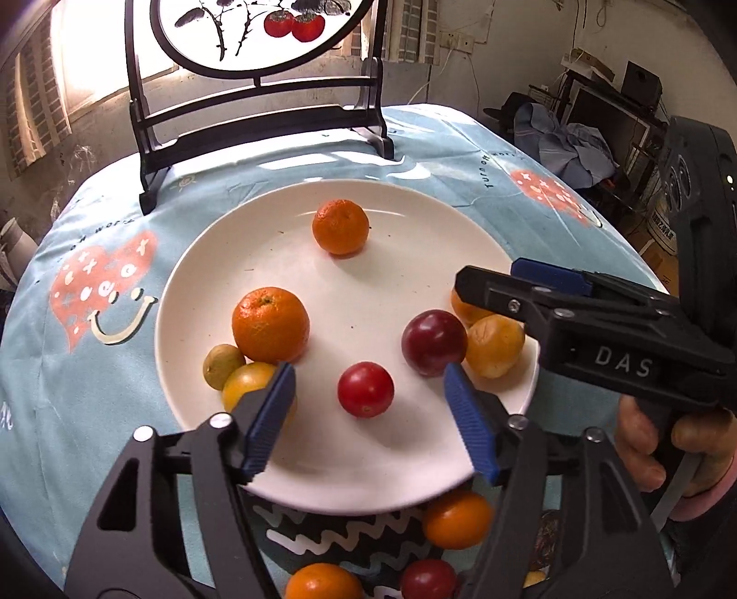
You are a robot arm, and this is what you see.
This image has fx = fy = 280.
**Question:** With only rightward moves allowed in the camera's view, which of the yellow fruit at (495, 346) or the small red fruit at (365, 390) should be moved to close the gap between them?
**Answer:** the small red fruit

**Question:** Suppose you stand behind the camera facing the same way. Which shoulder, right or left, is the yellow fruit at (495, 346) farther from?
**Answer:** left

